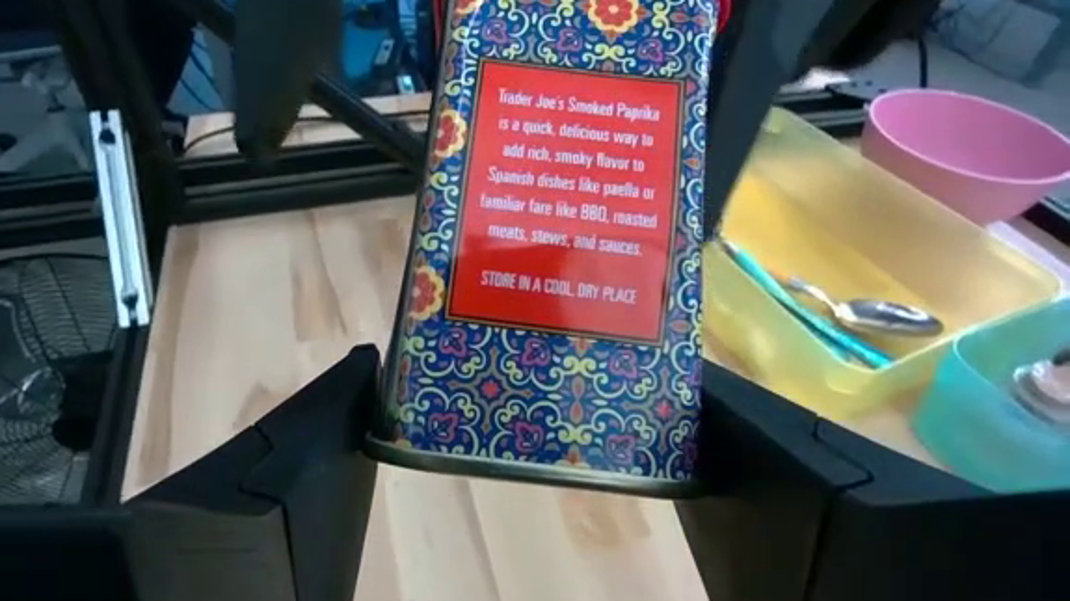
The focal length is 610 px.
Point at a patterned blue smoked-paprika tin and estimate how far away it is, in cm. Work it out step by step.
Location: (542, 374)
Endpoints: (421, 192), (701, 224)
Span in pixels = √((701 - 421)² + (224 - 192)²) = 282 px
Real span ≈ 3.9 cm
Distance = focal length · real span / span in pixels = 610 · 3.9 / 282 = 8.4 cm
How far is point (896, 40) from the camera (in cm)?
14.7
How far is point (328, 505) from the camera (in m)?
0.071
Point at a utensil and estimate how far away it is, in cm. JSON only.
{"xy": [866, 315], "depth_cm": 41.6}
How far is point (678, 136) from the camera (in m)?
0.085
